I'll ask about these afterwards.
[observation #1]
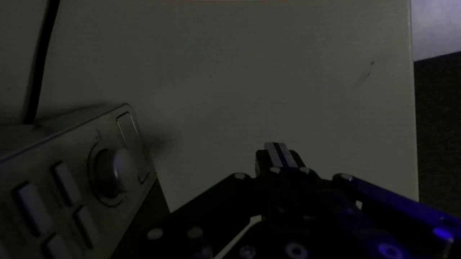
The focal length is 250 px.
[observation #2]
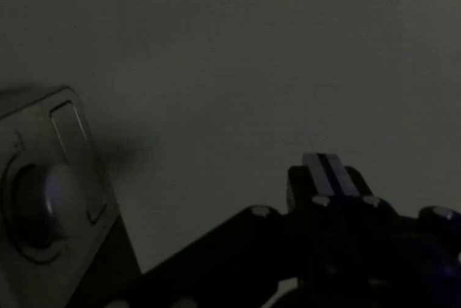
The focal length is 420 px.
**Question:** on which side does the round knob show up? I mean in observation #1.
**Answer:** left

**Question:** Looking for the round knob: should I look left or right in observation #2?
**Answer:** left

